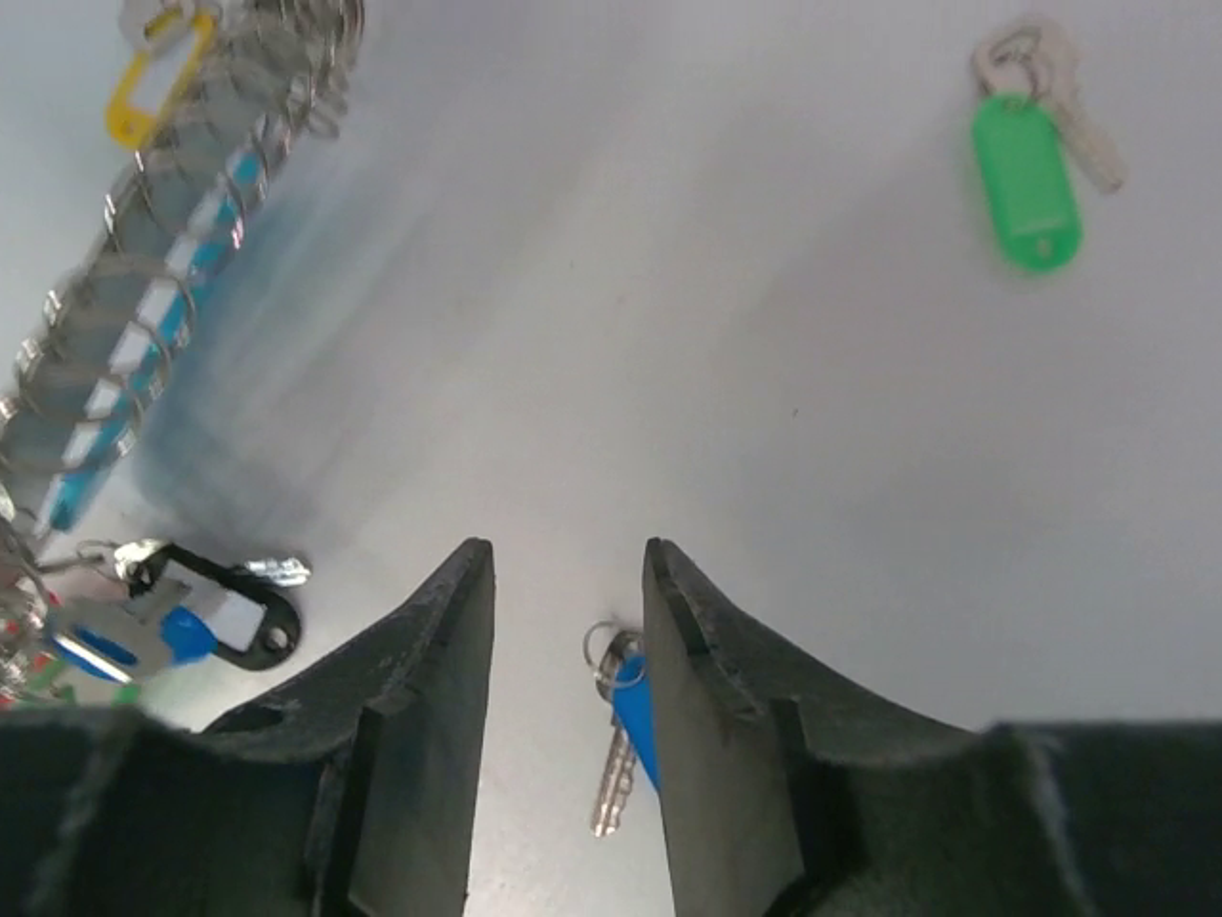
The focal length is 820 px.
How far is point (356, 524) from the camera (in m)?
0.226
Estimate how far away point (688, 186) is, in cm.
22.6
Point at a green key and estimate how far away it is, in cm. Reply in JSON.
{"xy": [1026, 190], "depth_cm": 21.0}
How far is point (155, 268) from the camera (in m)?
0.135
